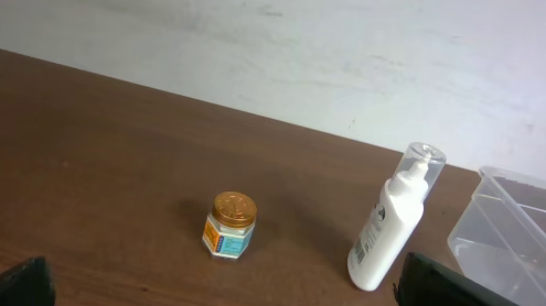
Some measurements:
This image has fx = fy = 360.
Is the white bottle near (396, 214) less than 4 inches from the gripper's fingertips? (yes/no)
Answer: No
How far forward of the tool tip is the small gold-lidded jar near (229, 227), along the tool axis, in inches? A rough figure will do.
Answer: I'd say 7 inches.
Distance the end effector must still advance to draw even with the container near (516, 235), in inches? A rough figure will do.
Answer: About 7 inches, forward only.
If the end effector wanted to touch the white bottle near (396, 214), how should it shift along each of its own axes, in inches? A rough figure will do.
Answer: Move 5 inches right, 4 inches down and 6 inches forward.
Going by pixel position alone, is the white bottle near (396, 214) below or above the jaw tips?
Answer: The white bottle near (396, 214) appears above the jaw tips in the photo.
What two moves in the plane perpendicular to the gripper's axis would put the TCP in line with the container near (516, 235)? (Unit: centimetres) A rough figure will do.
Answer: In the gripper's frame, pointing the fingers straight at the container near (516, 235) calls for a shift of 25 centimetres right and 13 centimetres down.
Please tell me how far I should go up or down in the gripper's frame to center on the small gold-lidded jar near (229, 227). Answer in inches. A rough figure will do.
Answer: It's 5 inches down in the gripper's frame.
